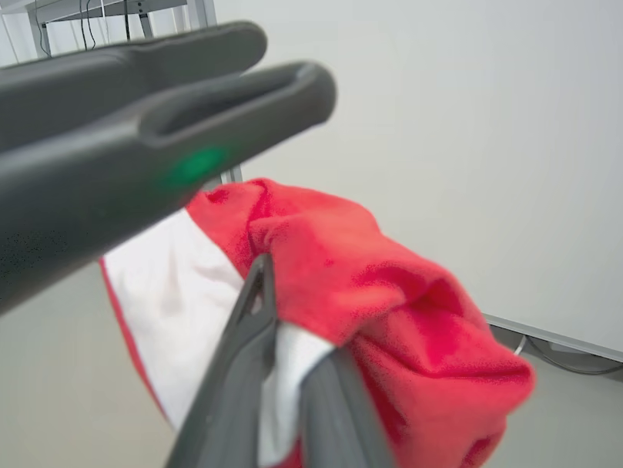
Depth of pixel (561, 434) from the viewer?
0.611 metres
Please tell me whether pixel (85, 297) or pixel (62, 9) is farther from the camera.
pixel (62, 9)
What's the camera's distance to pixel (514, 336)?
0.717 metres
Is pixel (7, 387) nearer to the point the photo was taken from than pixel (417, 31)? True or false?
false
